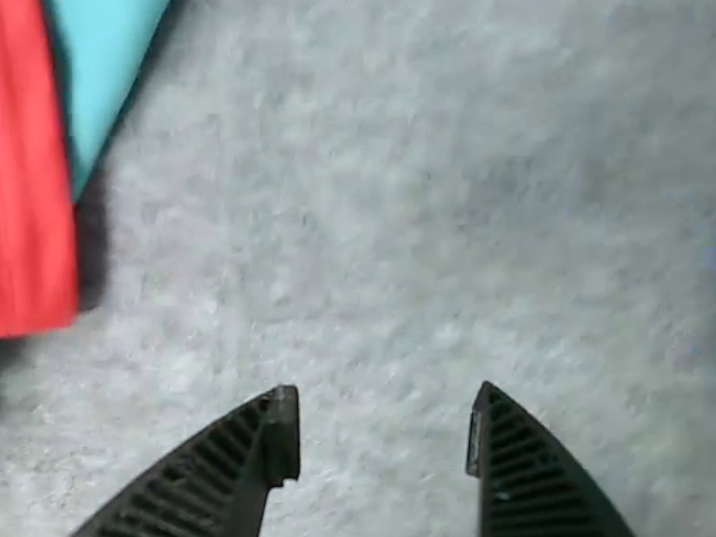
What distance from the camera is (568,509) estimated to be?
0.091 metres

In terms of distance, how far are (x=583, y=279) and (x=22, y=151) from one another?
0.528 feet

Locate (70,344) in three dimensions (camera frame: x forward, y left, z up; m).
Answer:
(0.194, 0.091, -0.024)

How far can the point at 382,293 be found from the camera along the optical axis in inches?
7.50

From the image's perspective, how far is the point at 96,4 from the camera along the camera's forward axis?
16.3 cm

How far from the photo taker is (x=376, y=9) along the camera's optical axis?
0.176m

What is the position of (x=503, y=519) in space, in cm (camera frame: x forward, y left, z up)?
(8.9, -2.0, -3.5)

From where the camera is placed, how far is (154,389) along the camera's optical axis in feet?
0.645

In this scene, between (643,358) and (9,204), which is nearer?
(9,204)

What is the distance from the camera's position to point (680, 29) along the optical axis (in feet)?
0.581

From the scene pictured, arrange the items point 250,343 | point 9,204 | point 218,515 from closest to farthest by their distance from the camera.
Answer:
point 218,515, point 9,204, point 250,343

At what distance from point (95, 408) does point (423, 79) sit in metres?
0.143

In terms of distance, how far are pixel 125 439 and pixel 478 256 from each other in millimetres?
126

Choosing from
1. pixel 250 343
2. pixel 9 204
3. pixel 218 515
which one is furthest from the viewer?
pixel 250 343

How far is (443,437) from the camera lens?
0.199m

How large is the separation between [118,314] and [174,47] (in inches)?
3.18

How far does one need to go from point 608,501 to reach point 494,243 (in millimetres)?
103

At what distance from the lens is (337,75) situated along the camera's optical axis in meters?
0.179

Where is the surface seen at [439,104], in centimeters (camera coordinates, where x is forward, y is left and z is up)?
(18.0, -2.3, 4.6)

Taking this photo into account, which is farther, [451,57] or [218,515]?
[451,57]

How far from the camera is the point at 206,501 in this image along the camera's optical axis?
9.3cm
